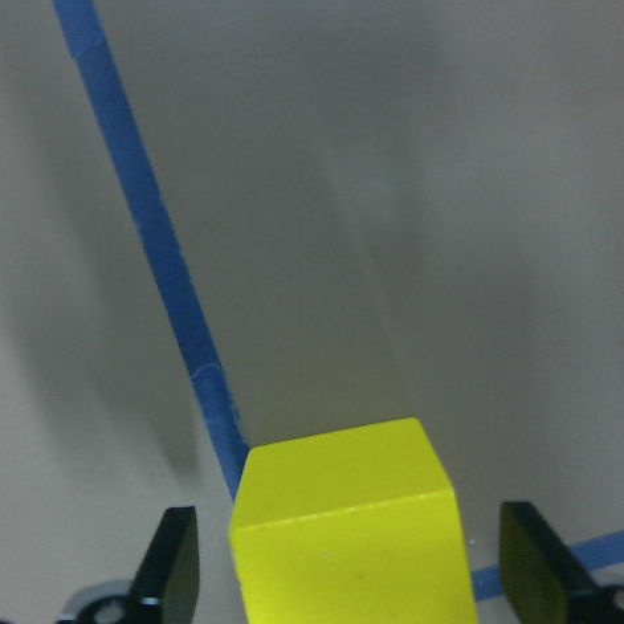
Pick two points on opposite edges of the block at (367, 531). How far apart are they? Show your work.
Actual span ≈ 4.9 cm
Endpoints: (233, 553), (458, 517)
Apparent span = √((458 − 233)² + (553 − 517)²) = 228 px
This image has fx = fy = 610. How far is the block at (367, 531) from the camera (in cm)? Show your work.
Depth = focal length × actual span ÷ apparent span = 610 × 4.9 ÷ 228 = 13.1 cm
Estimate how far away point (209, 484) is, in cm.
18.4
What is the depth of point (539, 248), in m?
0.17
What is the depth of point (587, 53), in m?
0.16
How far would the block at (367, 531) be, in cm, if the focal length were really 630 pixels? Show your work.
Depth = focal length × actual span ÷ apparent span = 630 × 4.9 ÷ 228 = 13.5 cm
